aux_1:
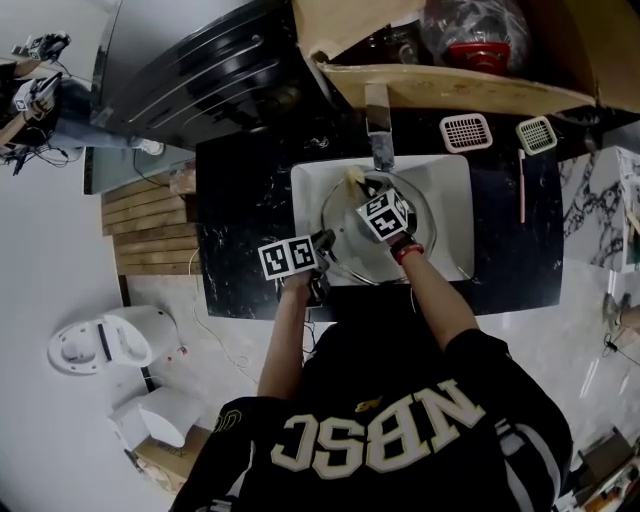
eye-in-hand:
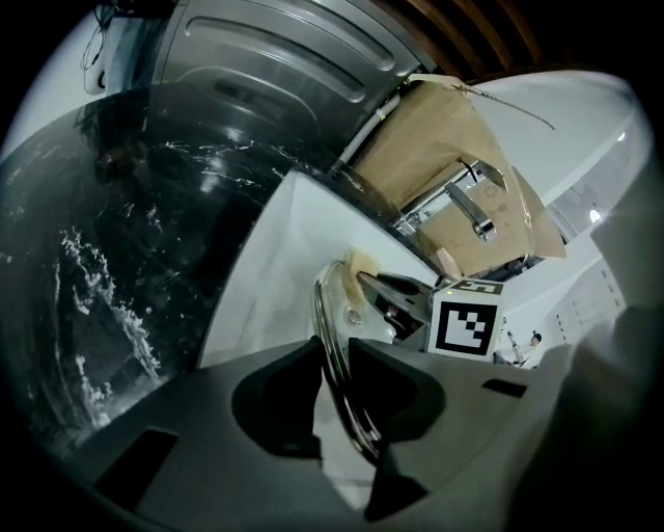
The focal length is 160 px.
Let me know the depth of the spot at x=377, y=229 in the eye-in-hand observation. About 243 millimeters
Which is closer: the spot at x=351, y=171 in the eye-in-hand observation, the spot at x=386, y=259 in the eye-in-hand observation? The spot at x=351, y=171 in the eye-in-hand observation
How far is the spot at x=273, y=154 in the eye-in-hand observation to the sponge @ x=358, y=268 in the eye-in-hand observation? About 192 millimeters
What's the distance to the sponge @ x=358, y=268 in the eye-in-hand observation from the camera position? About 247 millimeters
